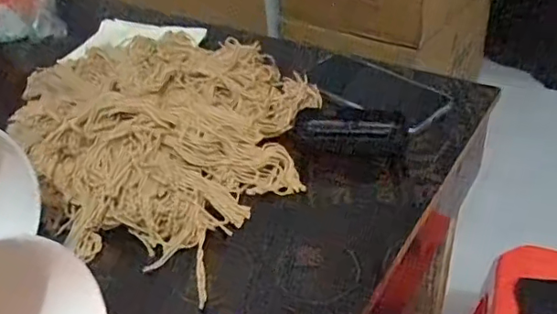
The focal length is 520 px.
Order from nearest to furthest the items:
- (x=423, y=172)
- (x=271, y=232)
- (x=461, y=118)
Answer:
(x=271, y=232), (x=423, y=172), (x=461, y=118)

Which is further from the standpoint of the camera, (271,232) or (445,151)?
(445,151)

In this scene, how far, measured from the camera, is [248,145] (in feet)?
1.620

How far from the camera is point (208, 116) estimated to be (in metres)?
0.502

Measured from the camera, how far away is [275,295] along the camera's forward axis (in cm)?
39.1

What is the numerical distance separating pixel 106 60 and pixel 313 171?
287 millimetres

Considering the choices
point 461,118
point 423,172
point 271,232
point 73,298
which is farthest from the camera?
point 461,118

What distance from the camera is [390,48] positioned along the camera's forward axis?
3.130 feet

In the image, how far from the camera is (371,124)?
0.529m

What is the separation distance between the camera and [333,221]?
0.450m

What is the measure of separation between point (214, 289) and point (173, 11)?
1.780ft

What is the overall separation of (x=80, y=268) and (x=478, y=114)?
436 mm

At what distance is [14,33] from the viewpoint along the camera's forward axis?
0.722 metres

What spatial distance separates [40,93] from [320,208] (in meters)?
0.363

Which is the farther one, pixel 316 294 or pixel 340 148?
pixel 340 148

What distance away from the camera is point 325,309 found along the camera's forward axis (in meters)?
0.379

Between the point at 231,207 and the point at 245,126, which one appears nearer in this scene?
the point at 231,207

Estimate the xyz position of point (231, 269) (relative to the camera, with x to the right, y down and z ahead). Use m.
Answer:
(-0.037, 0.088, 0.412)

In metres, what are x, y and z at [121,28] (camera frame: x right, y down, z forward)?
(-0.220, -0.179, 0.733)

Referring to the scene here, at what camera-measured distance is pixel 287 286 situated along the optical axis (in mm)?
397

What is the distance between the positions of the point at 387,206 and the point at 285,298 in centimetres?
13.3

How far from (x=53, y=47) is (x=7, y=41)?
59 mm

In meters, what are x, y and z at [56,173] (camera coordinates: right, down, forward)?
(-0.200, 0.015, 0.472)
